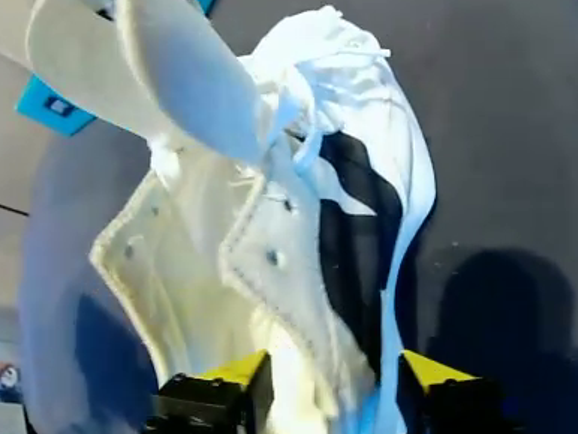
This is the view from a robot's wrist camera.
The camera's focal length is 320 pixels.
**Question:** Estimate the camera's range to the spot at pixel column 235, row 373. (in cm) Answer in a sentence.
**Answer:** In camera coordinates, the spot at pixel column 235, row 373 has a depth of 8.6cm.

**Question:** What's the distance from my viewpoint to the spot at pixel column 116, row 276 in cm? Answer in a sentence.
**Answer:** The spot at pixel column 116, row 276 is at a depth of 9.2cm.

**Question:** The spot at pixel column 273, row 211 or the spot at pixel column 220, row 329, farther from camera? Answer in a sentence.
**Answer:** Of the pair the spot at pixel column 273, row 211 and the spot at pixel column 220, row 329, the one farther out is the spot at pixel column 220, row 329.

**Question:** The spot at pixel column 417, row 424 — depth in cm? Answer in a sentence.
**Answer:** The spot at pixel column 417, row 424 sits 7.3cm from the camera.

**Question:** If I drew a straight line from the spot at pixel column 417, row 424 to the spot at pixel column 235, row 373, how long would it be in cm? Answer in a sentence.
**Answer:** The distance separating the spot at pixel column 417, row 424 and the spot at pixel column 235, row 373 is roughly 5.7cm.

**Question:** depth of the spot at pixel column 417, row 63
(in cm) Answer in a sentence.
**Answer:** In this image, the depth of the spot at pixel column 417, row 63 is roughly 18.3cm.

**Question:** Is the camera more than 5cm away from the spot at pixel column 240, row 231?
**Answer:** yes

